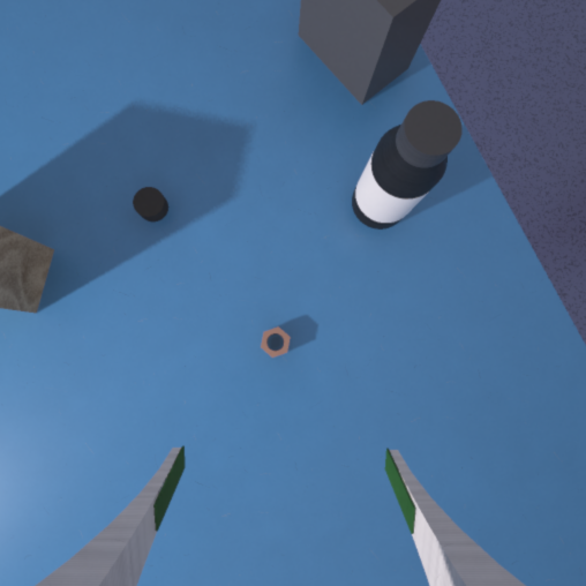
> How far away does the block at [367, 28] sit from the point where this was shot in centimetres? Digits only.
24.1
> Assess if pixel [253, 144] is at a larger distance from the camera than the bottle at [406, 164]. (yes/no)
yes
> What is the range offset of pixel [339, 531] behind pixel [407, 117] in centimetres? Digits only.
5.9
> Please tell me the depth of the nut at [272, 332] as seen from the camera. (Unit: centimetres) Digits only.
25.7
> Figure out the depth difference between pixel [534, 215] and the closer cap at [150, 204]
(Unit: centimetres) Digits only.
95.5
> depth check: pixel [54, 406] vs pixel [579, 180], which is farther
pixel [579, 180]
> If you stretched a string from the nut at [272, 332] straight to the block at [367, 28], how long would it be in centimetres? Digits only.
20.9
